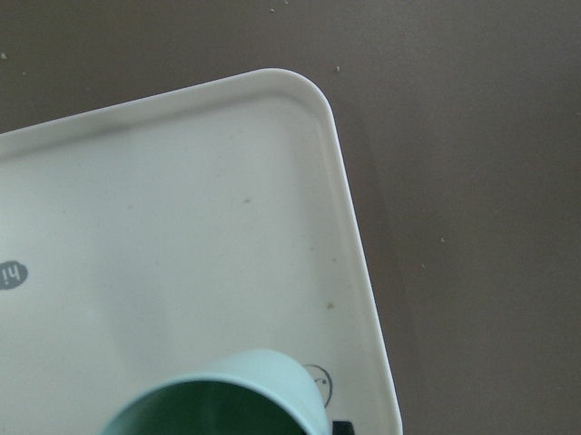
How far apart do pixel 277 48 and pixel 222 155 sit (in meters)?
0.069

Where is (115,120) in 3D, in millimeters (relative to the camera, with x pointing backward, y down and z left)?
(-246, -56, 103)

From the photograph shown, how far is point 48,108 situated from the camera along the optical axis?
0.835 feet

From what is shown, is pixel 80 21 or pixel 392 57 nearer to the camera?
pixel 392 57

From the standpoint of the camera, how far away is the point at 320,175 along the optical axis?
227 mm

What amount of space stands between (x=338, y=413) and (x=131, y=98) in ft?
0.691

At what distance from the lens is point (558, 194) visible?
0.700 ft

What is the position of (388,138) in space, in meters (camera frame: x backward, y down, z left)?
(-0.227, -0.042, -0.052)

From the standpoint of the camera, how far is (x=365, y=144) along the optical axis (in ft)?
0.749

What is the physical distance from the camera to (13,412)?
0.234m

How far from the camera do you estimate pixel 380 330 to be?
21.5cm

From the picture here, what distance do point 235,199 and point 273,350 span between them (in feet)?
0.274

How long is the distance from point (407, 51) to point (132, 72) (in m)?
0.160

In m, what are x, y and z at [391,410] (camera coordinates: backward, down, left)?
(-0.211, 0.098, -0.050)

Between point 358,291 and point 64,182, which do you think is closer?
point 358,291

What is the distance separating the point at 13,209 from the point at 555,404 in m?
0.312

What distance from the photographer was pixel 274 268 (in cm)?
22.6

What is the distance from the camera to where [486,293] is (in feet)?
0.696

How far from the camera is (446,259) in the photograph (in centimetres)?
21.6

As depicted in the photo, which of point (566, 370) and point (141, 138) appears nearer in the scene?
point (566, 370)
